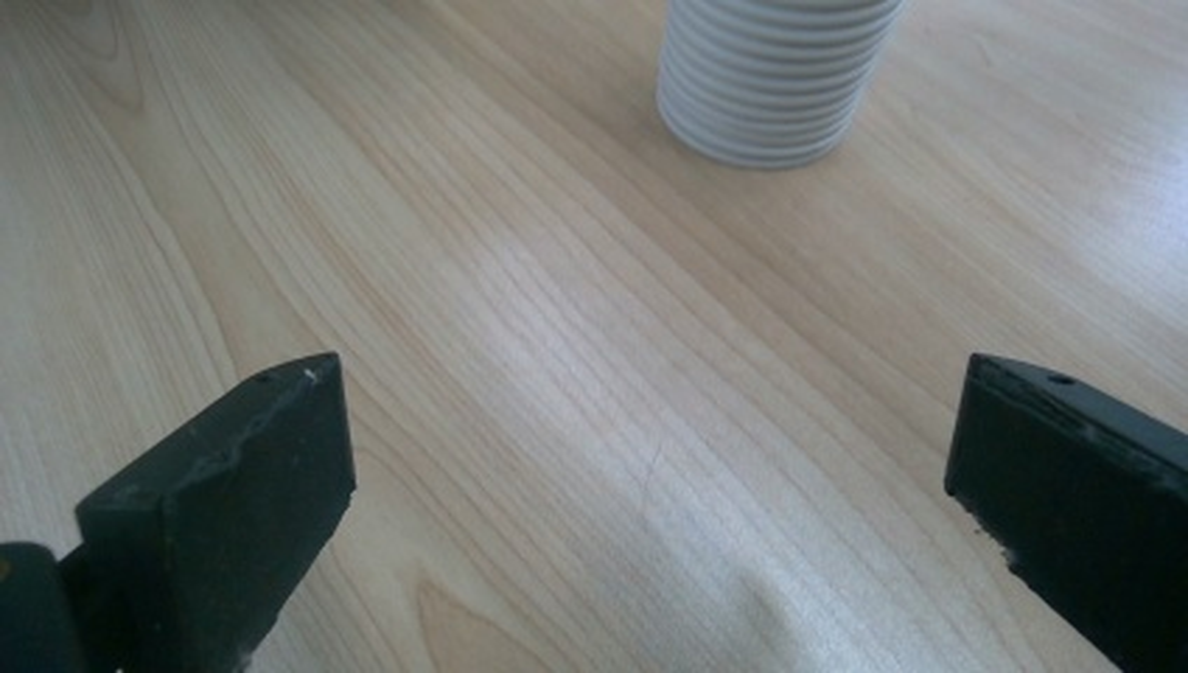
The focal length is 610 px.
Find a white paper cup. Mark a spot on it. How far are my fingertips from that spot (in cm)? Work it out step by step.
Where the fingertips would meet: at (641, 371), depth ≈ 11.2 cm
White paper cup: at (766, 60), depth ≈ 17.8 cm
Forward = object depth − fingertip depth = 17.8 − 11.2 = 6.6 cm
Right of the fingertips ≈ 4.2 cm
Down from the fingertips ≈ -8.8 cm
Distance = √(forward² + right² + down²) = √(6.6² + 4.2² + (-8.8)²) = 11.8 cm
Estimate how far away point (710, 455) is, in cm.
15.6
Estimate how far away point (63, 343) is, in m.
0.172
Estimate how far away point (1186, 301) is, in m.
0.184
